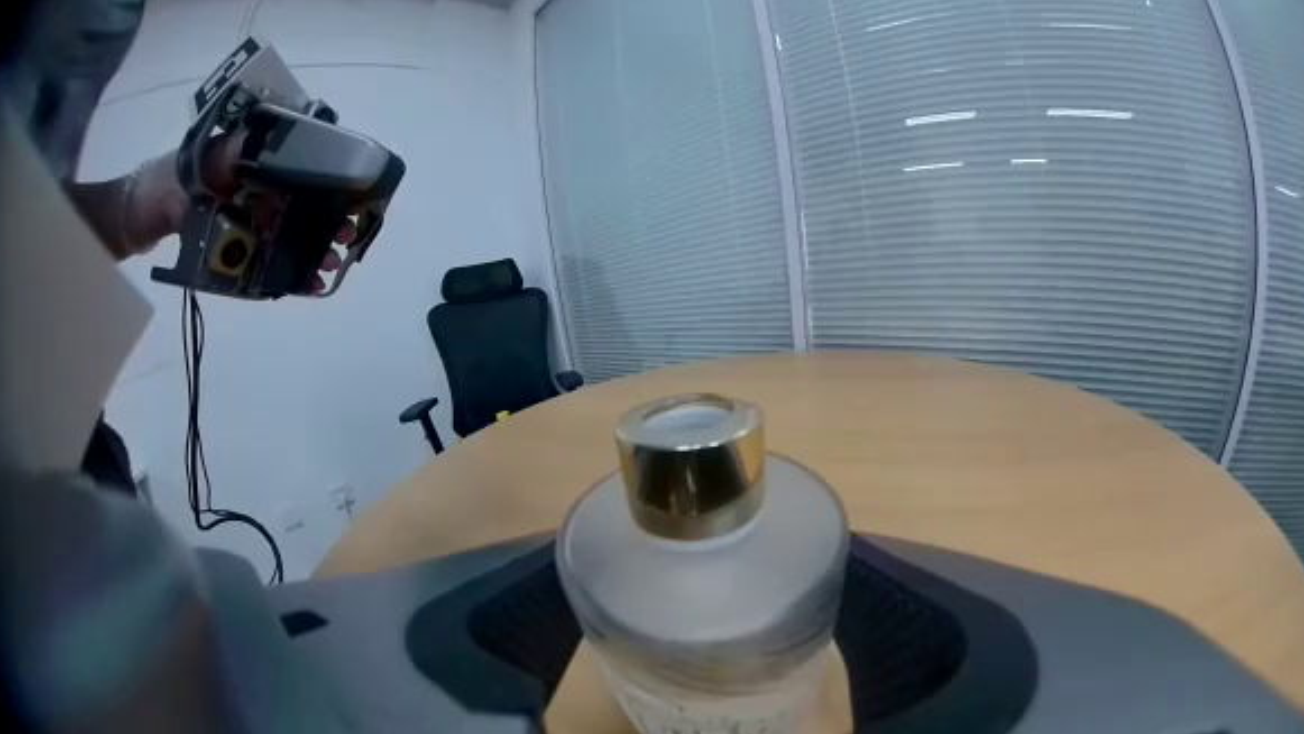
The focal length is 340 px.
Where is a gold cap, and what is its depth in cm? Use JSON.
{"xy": [692, 454], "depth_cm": 6.1}
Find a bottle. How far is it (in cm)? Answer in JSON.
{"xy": [703, 562], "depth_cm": 6.3}
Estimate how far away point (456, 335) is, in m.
1.226
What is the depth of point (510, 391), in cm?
133.5
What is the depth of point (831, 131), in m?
0.668
